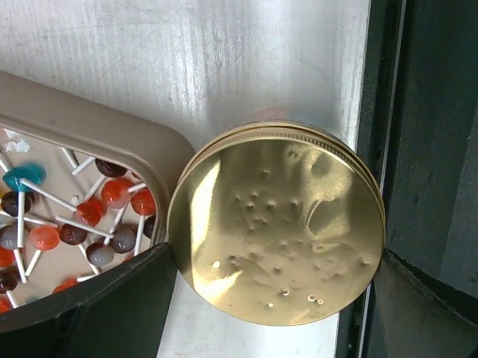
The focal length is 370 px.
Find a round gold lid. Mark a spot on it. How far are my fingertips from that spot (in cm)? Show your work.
Where the fingertips would meet: at (274, 255), depth: about 14.9 cm
Round gold lid: at (276, 217), depth: about 13.1 cm
Forward = object depth - fingertip depth = 13.1 - 14.9 = -1.8 cm
Right of the fingertips: about 0.1 cm
Down from the fingertips: about -1.5 cm
Total distance = sqrt(forward^2 + right^2 + down^2) = sqrt((-1.8)^2 + 0.1^2 + (-1.5)^2) = 2.3 cm
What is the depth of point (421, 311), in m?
0.10
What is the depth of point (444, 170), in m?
0.20
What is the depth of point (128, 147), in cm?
14.6
